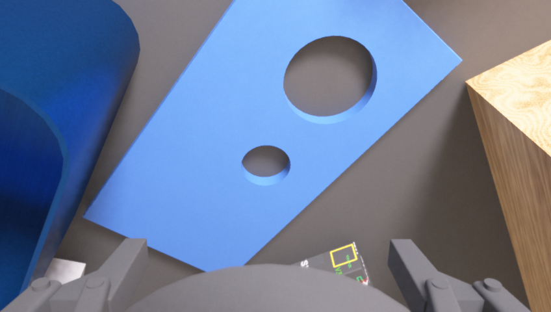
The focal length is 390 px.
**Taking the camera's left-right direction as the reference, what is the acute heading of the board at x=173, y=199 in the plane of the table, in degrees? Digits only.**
51

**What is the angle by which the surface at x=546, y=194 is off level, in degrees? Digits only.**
90

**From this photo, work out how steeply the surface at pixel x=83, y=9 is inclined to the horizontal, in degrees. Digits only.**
90

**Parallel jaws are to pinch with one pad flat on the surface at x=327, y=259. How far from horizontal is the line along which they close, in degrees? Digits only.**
0

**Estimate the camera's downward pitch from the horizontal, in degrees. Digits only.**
55

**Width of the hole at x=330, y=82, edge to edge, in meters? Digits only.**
0.050

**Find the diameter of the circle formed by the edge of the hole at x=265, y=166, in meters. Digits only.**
0.030

